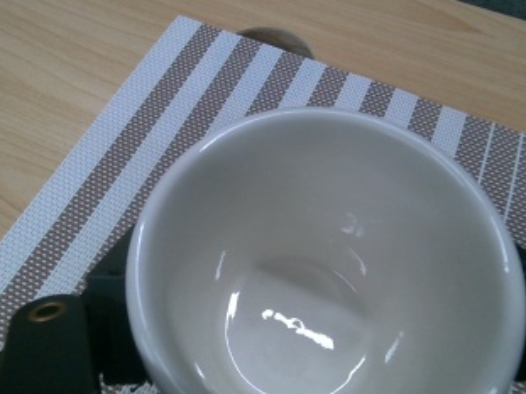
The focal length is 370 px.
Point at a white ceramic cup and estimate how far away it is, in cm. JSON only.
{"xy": [327, 283], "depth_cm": 10.5}
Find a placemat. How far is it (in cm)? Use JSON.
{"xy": [208, 78], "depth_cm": 17.2}
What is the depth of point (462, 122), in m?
0.164
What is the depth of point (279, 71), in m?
0.174
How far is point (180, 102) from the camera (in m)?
0.167
